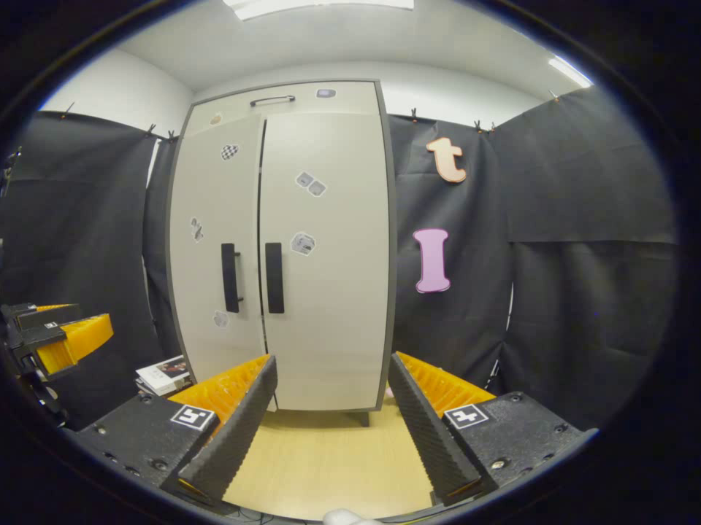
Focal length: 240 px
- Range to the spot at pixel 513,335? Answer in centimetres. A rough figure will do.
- Somewhere near 97 centimetres.
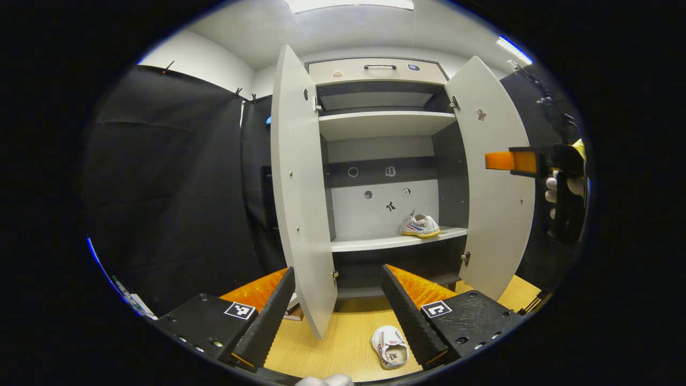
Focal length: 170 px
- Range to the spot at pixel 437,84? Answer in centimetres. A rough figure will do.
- Somewhere near 43 centimetres.
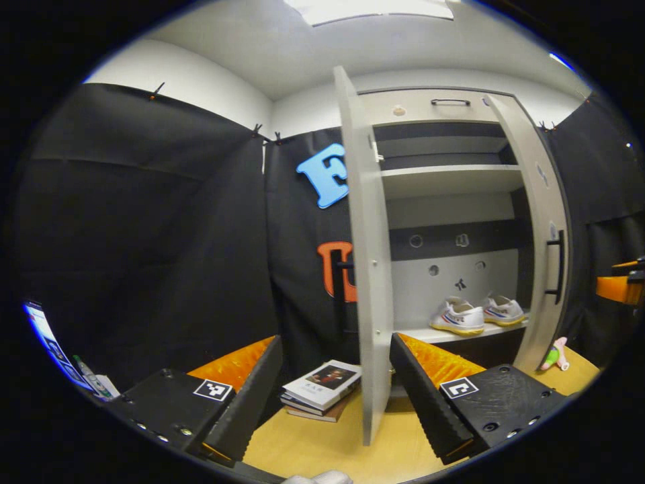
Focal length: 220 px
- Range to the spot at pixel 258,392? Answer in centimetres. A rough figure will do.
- Somewhere near 8 centimetres.
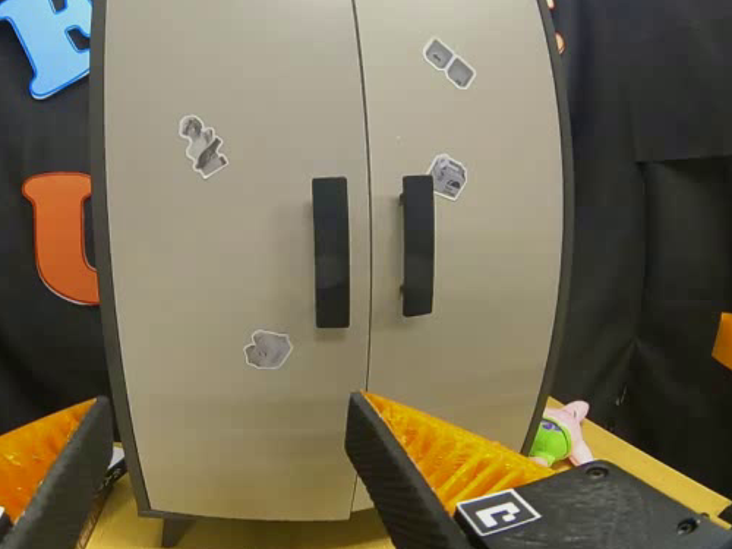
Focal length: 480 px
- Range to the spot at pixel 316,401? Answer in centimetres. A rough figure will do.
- Somewhere near 47 centimetres.
